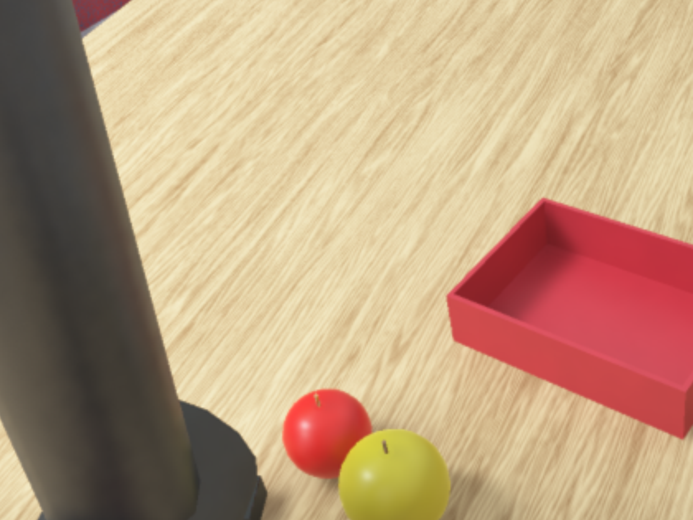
[request] How far is the spot at pixel (632, 288) located from the tray at (612, 312)? Report lengths in inches. Reply in plain English.
[reply] Around 1.3 in, point to point.
[request] For this image, determine the depth of the tray at (612, 312). Report lengths in inches. Reply in plain English.
[reply] Looks like 29.9 in.
[request] Report the depth value at the spot at pixel (632, 288). Report lengths in inches. Reply in plain English.
[reply] Estimated at 30.6 in.
[request] Of the two, the spot at pixel (365, 27) and the spot at pixel (509, 357), which is closest to the camera? Reply in plain English.
[reply] the spot at pixel (509, 357)
[request] What's the as-the-crow-flies distance from the spot at pixel (365, 27) to the spot at pixel (509, 357)? Report lengths in inches. Reply in plain English.
[reply] Just about 23.4 in.
[request] Estimate the camera's range to the spot at pixel (139, 426). Report lengths in inches. Reply in plain English.
[reply] I'd say 16.1 in.
[request] Estimate the distance from the camera to the spot at pixel (297, 392). Report lengths in inches. Reply in plain English.
[reply] It's about 30.0 in away.
